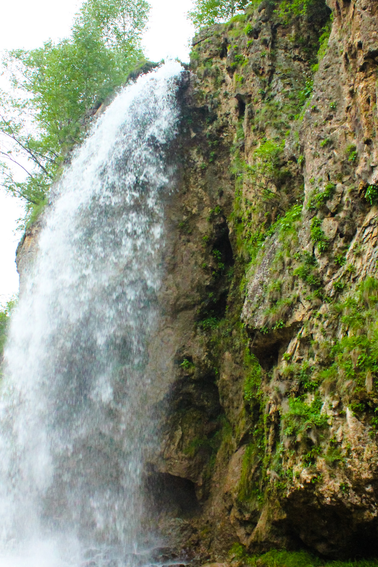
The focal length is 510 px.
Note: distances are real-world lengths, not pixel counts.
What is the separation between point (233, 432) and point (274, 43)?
11335 millimetres

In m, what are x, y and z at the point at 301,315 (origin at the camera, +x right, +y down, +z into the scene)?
(2.29, 0.65, 10.37)

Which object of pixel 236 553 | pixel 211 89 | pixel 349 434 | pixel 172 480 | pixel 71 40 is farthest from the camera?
pixel 71 40

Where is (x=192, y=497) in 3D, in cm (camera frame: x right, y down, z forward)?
(8, 543, 1300)

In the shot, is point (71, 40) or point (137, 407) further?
point (71, 40)

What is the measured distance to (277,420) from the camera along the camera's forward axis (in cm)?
1073

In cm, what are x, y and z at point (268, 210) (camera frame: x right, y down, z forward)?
(212, -195, 1339)

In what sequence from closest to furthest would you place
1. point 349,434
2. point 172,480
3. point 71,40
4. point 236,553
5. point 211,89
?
point 349,434
point 236,553
point 172,480
point 211,89
point 71,40

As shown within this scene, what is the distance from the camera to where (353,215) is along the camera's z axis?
32.2 ft

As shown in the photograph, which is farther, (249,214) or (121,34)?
(121,34)

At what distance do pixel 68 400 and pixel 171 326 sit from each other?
3.67m

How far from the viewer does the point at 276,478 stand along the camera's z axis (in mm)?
9953

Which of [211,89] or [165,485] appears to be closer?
[165,485]

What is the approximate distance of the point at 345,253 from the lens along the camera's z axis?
979cm

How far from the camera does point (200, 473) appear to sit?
12811 millimetres

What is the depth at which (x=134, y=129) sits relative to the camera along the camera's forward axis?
18.0 metres

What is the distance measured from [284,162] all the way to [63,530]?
36.2 feet

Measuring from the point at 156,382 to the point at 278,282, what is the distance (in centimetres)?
481

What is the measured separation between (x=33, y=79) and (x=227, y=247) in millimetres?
18681

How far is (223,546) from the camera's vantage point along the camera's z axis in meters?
11.6

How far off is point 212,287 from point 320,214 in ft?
16.7

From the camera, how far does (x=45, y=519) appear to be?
13505mm

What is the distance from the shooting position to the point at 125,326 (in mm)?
14945
